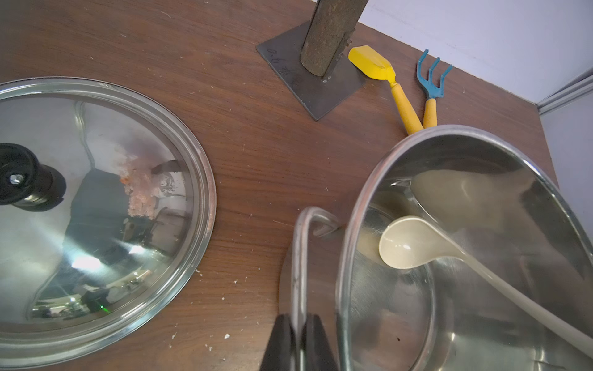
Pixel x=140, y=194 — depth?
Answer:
Around 235 mm.
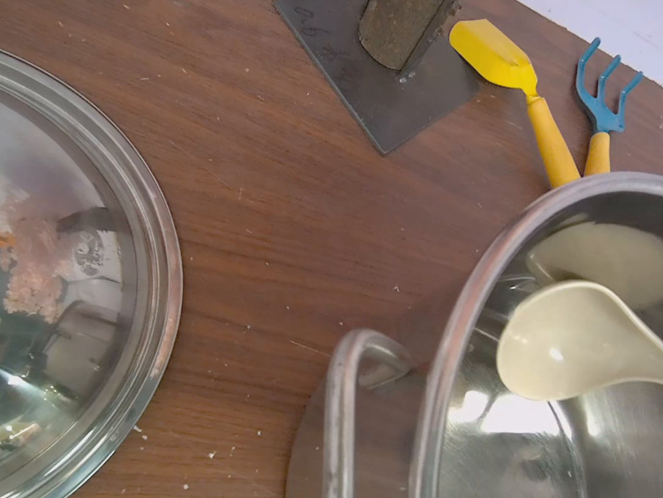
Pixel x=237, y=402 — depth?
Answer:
Around 254 mm.
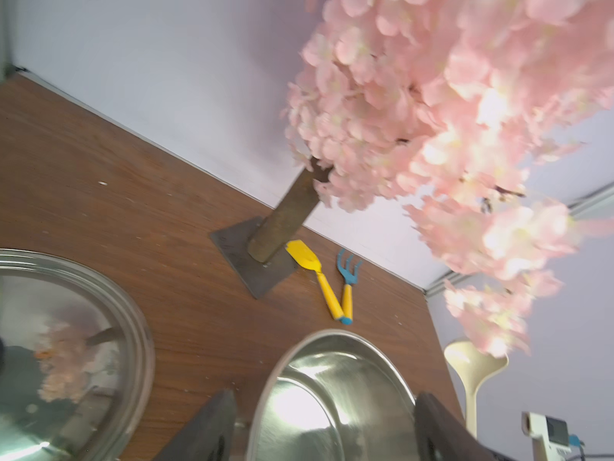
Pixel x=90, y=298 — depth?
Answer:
Around 350 mm.
